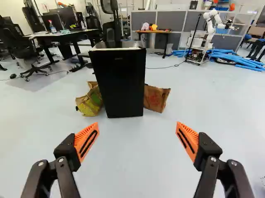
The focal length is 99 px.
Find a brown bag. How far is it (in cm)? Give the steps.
Pixel: (156, 99)
Edge pixels: (153, 110), (157, 87)
Size in pixels = sqrt((157 - 153)^2 + (110 - 87)^2) = 23 px
True size ≈ 32.4 cm
Distance from the camera = focal length * true size / size in pixels = 99 * 32.4 / 23 = 139.5 cm
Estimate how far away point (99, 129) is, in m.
1.154
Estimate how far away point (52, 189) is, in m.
0.732
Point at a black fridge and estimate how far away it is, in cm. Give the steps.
Pixel: (119, 82)
Edge pixels: (98, 84), (144, 81)
Size in pixels = sqrt((144 - 98)^2 + (84 - 81)^2) = 46 px
True size ≈ 45.2 cm
Distance from the camera = focal length * true size / size in pixels = 99 * 45.2 / 46 = 97.3 cm
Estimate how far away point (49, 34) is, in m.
1.813
